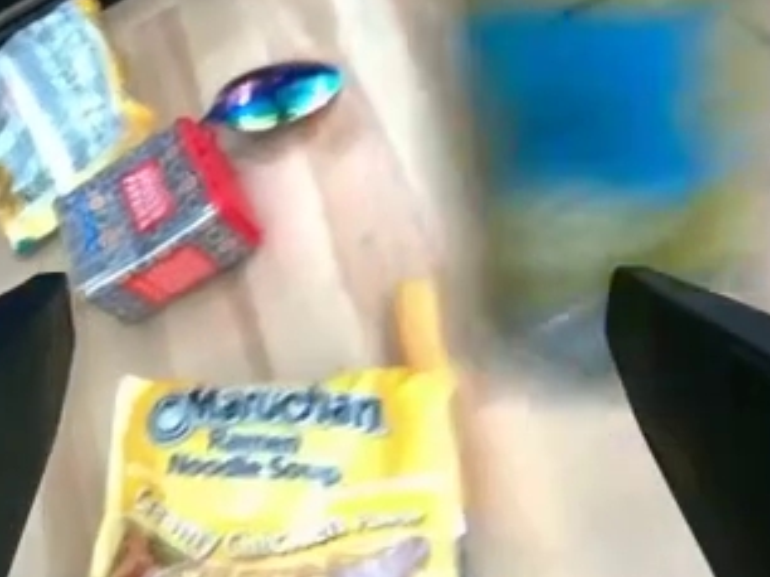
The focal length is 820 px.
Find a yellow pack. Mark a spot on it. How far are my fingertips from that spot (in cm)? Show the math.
Where the fingertips would meet: pixel (362, 317), depth ≈ 10.9 cm
Yellow pack: pixel (278, 532), depth ≈ 28.8 cm
Forward = object depth - fingertip depth = 28.8 - 10.9 = 17.9 cm
Right of the fingertips ≈ -1.2 cm
Down from the fingertips ≈ 10.6 cm
Total distance = sqrt(forward^2 + right^2 + down^2) = sqrt(17.9^2 + (-1.2)^2 + 10.6^2) = 20.8 cm
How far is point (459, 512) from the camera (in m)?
0.287
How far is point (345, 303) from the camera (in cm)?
36.5
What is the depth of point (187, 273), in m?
0.382
